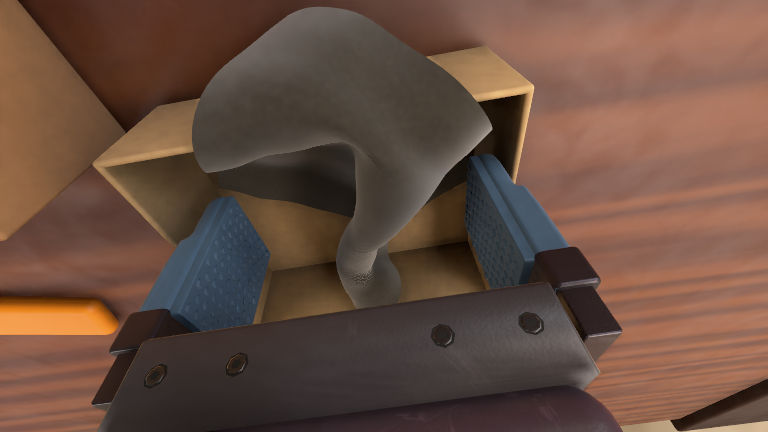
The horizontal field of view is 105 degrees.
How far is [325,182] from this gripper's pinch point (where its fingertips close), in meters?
0.03

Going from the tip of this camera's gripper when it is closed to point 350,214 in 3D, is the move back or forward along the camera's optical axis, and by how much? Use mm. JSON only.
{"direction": "forward", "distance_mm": 37}

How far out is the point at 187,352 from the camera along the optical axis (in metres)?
0.07

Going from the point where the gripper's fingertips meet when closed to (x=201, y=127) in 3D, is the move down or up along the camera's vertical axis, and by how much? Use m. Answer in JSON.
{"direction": "up", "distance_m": 0.022}

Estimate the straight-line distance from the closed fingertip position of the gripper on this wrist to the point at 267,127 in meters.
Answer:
0.06

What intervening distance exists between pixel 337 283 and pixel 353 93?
135mm

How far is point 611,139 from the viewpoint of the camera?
0.16 m

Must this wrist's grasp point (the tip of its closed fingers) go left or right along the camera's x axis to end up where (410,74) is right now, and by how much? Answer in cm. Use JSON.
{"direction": "right", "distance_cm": 1.9}

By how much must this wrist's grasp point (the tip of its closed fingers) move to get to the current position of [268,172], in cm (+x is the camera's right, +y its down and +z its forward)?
(-4.4, -1.8, 1.2)

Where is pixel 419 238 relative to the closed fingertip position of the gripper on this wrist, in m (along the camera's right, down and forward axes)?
(0.034, 0.017, 0.063)

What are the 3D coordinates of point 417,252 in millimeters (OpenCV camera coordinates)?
(22, 24, 198)

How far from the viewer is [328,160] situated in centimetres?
13.5

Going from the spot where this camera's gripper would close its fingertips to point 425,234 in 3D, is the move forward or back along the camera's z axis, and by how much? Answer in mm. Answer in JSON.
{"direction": "forward", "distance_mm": 60}

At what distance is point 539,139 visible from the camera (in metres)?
0.15

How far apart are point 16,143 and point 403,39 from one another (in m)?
0.13

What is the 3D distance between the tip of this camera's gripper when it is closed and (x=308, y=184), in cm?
3.7

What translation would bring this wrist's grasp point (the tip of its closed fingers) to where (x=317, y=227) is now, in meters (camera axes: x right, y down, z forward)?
(-0.029, 0.010, 0.049)

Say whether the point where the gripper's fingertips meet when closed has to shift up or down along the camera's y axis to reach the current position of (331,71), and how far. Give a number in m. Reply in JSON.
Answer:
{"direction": "up", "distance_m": 0.036}

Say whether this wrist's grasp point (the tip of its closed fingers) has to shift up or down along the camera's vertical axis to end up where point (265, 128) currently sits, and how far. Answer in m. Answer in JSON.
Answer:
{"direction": "up", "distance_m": 0.022}

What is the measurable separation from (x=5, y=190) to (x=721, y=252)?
1.350 feet
